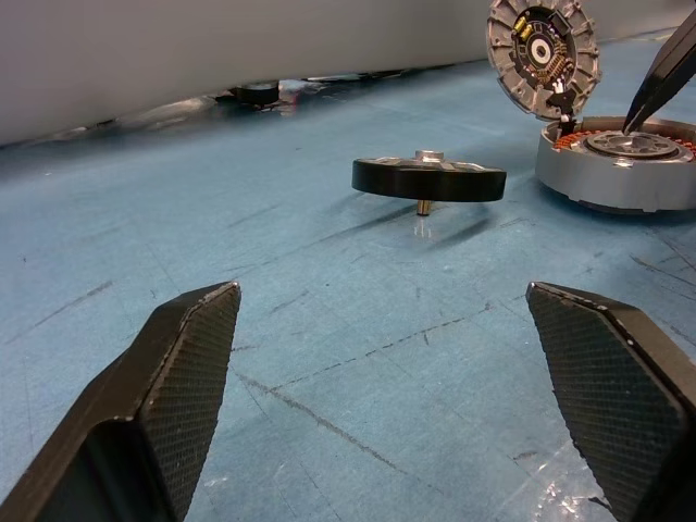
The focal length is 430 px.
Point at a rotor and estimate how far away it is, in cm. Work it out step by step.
Location: (429, 177)
Edge pixels: (351, 183), (505, 183)
Apparent span = 505 - 351 = 154 px
True span ≈ 8.0 cm
Depth = focal length · true span / apparent span = 430 · 8.0 / 154 = 22.3 cm
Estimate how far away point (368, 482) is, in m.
0.115
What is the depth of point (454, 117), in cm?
41.4
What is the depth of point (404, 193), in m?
0.212
